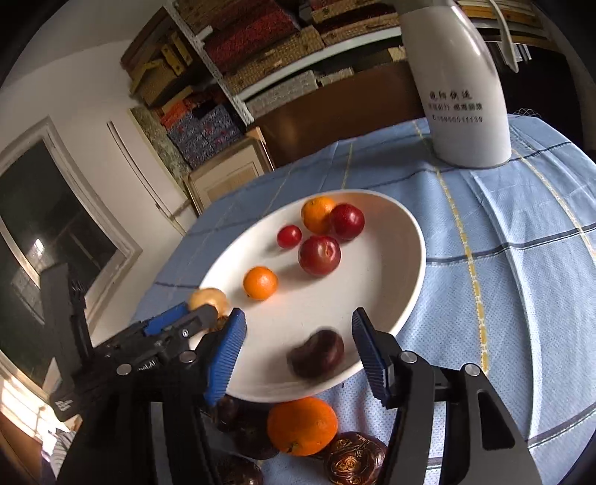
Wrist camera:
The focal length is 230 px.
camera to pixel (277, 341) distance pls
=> 198 mm
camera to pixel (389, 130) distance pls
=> 452 mm
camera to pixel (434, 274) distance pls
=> 174 mm
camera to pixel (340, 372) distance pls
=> 123 mm
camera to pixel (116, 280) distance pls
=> 985 mm
